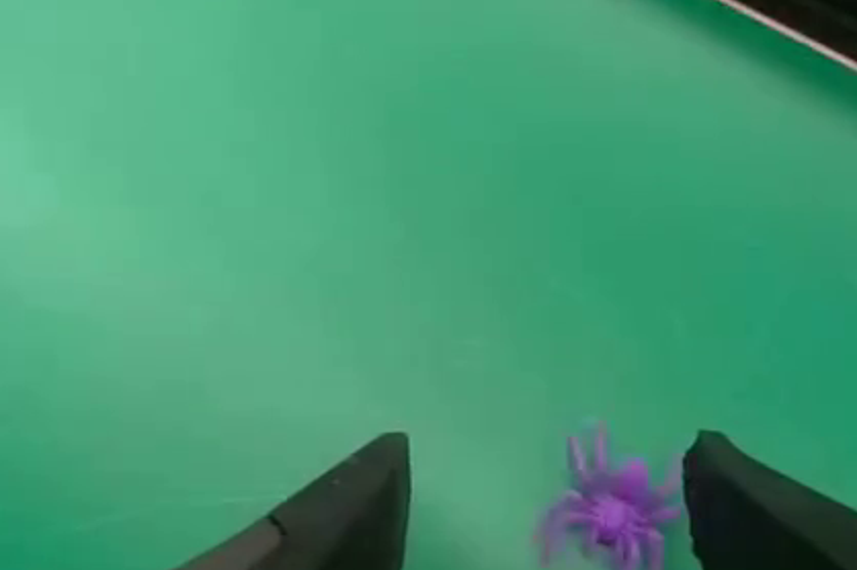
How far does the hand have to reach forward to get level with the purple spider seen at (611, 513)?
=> 0.4 in
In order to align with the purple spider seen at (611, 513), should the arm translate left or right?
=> right
